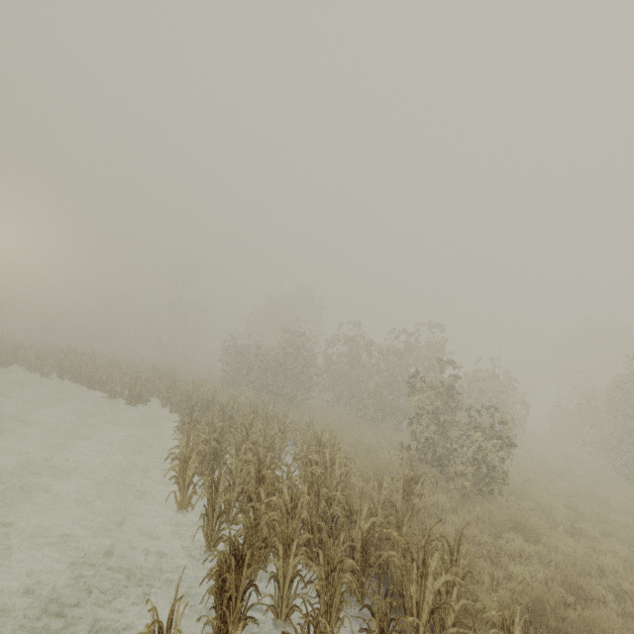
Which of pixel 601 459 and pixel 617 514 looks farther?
pixel 601 459

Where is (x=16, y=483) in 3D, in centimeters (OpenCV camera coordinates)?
(-791, 439, 834)

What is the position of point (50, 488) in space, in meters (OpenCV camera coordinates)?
(-7.04, 4.53, 8.36)

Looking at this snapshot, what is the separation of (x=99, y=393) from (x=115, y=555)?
52.9ft

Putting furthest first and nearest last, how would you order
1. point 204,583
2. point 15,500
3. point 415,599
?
point 15,500 → point 204,583 → point 415,599

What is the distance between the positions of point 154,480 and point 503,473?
33.4 ft

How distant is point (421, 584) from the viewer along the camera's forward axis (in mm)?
4133

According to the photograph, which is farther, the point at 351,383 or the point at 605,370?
the point at 605,370

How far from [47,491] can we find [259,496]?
6.08 meters

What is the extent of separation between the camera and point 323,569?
4285 mm

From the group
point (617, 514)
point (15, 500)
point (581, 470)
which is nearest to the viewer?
point (15, 500)

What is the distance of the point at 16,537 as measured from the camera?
6.34 m

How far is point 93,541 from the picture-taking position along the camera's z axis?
6.48m

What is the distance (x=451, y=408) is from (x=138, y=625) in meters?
10.5

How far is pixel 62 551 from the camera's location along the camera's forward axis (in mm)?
6121

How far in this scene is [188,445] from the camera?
8.73 metres

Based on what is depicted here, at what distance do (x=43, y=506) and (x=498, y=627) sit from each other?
9483 millimetres

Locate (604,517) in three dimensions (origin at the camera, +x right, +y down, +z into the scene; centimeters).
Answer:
(901, 628, 992)

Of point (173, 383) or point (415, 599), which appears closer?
point (415, 599)

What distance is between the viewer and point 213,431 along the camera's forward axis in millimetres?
10320
